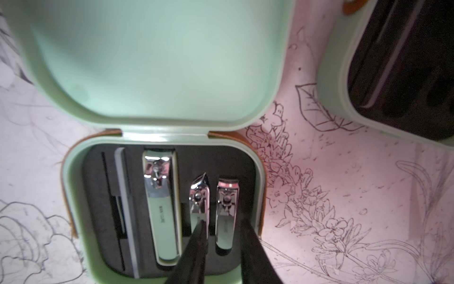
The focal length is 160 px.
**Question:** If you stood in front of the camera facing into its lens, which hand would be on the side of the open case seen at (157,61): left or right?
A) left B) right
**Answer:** B) right

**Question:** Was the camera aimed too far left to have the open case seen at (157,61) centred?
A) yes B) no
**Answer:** B) no

